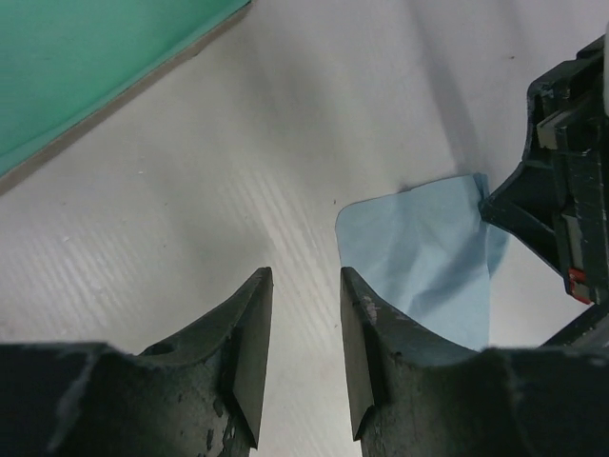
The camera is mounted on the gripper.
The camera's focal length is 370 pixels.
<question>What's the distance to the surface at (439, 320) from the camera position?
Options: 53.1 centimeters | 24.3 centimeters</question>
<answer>24.3 centimeters</answer>
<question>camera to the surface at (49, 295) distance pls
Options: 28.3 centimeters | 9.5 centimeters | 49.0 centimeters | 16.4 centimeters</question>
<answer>16.4 centimeters</answer>
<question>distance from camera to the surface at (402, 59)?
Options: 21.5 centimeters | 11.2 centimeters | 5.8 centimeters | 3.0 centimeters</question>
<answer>21.5 centimeters</answer>
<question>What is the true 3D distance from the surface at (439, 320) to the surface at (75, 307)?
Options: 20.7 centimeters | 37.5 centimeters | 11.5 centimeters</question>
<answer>20.7 centimeters</answer>
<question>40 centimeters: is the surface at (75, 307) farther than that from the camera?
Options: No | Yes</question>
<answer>No</answer>
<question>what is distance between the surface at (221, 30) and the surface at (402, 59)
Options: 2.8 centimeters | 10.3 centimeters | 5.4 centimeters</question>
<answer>10.3 centimeters</answer>
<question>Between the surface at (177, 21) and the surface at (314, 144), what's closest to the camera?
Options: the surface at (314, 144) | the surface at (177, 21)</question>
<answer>the surface at (177, 21)</answer>
